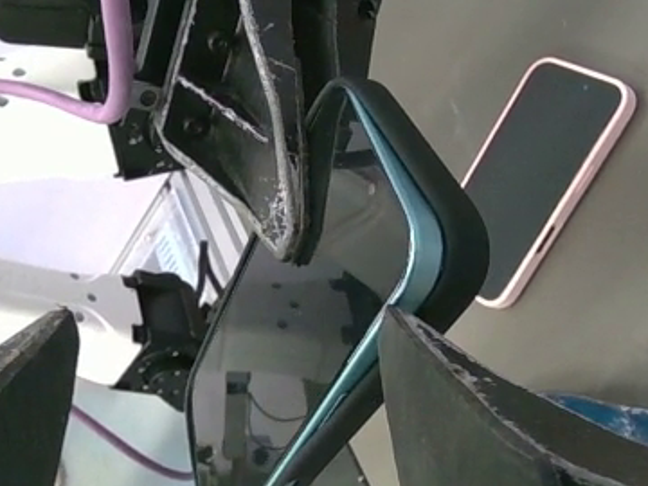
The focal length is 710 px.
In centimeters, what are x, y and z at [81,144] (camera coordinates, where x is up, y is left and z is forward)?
(4.8, 12.0, 33.7)

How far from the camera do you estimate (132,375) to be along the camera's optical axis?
487 mm

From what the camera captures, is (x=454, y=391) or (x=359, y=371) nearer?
(x=454, y=391)

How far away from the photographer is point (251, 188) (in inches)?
8.33

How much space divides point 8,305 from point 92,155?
145mm

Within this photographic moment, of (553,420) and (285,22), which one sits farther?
(285,22)

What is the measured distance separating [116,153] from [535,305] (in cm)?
25.9

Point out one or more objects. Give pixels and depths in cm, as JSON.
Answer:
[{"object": "black case", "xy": [459, 234], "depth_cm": 14.3}, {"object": "phone", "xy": [231, 332], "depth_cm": 23.3}]

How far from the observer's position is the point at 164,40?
0.236 meters

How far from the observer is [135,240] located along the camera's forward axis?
0.844m

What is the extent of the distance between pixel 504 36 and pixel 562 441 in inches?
17.89

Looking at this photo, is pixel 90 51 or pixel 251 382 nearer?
pixel 251 382

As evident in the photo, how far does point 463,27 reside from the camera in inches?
20.92

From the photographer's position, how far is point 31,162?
1.102 feet

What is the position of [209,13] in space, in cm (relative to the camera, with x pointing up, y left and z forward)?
(7.4, 3.7, 22.3)

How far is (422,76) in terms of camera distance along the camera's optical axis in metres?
0.552

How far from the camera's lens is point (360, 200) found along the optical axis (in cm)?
16.9

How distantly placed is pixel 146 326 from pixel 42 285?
0.255 feet
